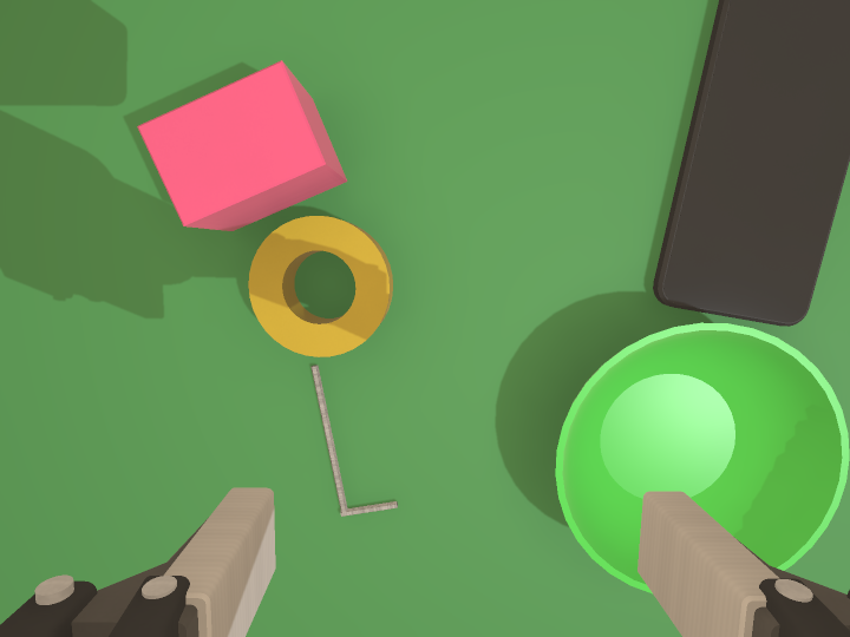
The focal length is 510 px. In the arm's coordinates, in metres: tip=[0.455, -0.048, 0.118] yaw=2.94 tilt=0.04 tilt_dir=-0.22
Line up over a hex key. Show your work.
Hex key: pixel (334, 458)
Spot straight below the gripper: (446, 379)
Gap right in the picture: about -0.054 m
Gap up in the picture: about -0.040 m
Picture right, in the arm's axes = (cos(yaw), sin(yaw)) = (cos(2.94), sin(2.94)) = (-0.980, 0.200)
Picture up, in the arm's axes = (-sin(yaw), cos(yaw)) = (-0.200, -0.980)
Move = gap right * picture right + gap up * picture up = -0.054 * (-0.980, 0.200) + (-0.040) * (-0.200, -0.980) = (0.061, 0.028) m
New position = tip + move = (0.455, -0.048) + (0.061, 0.028) = (0.516, -0.020) m
Distance to move = sqrt(0.061^2 + 0.028^2) = 0.067 m
Lined up to begin with (within 0.02 m)? 0.067 >= 0.02, so no
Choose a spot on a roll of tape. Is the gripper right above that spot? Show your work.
Roll of tape: pixel (285, 302)
Spot straight below the gripper: (446, 379)
Gap right in the picture: about -0.072 m
Gap up in the picture: about 0.037 m
Picture right, in the arm's axes = (cos(yaw), sin(yaw)) = (cos(2.94), sin(2.94)) = (-0.980, 0.200)
Picture up, in the arm's axes = (-sin(yaw), cos(yaw)) = (-0.200, -0.980)
Move = gap right * picture right + gap up * picture up = -0.072 * (-0.980, 0.200) + 0.037 * (-0.200, -0.980) = (0.063, -0.051) m
New position = tip + move = (0.455, -0.048) + (0.063, -0.051) = (0.518, -0.099) m
Distance to move = sqrt(0.063^2 + (-0.051)^2) = 0.081 m
Lined up (within 0.02 m)? 0.081 >= 0.02, so no
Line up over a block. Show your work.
Block: pixel (243, 151)
Spot straight below the gripper: (446, 379)
Gap right in the picture: about -0.078 m
Gap up in the picture: about 0.095 m
Picture right, in the arm's axes = (cos(yaw), sin(yaw)) = (cos(2.94), sin(2.94)) = (-0.980, 0.200)
Picture up, in the arm's axes = (-sin(yaw), cos(yaw)) = (-0.200, -0.980)
Move = gap right * picture right + gap up * picture up = -0.078 * (-0.980, 0.200) + 0.095 * (-0.200, -0.980) = (0.057, -0.109) m
New position = tip + move = (0.455, -0.048) + (0.057, -0.109) = (0.512, -0.157) m
Distance to move = sqrt(0.057^2 + (-0.109)^2) = 0.123 m
Lined up to begin with (within 0.02 m)? 0.123 >= 0.02, so no
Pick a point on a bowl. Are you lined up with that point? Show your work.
Bowl: pixel (704, 442)
Spot straight below the gripper: (446, 379)
Gap right in the picture: about 0.122 m
Gap up in the picture: about -0.027 m
Picture right, in the arm's axes = (cos(yaw), sin(yaw)) = (cos(2.94), sin(2.94)) = (-0.980, 0.200)
Picture up, in the arm's axes = (-sin(yaw), cos(yaw)) = (-0.200, -0.980)
Move = gap right * picture right + gap up * picture up = 0.122 * (-0.980, 0.200) + (-0.027) * (-0.200, -0.980) = (-0.114, 0.051) m
New position = tip + move = (0.455, -0.048) + (-0.114, 0.051) = (0.341, 0.003) m
Distance to move = sqrt((-0.114)^2 + 0.051^2) = 0.125 m
Lined up (within 0.02 m)? 0.125 >= 0.02, so no
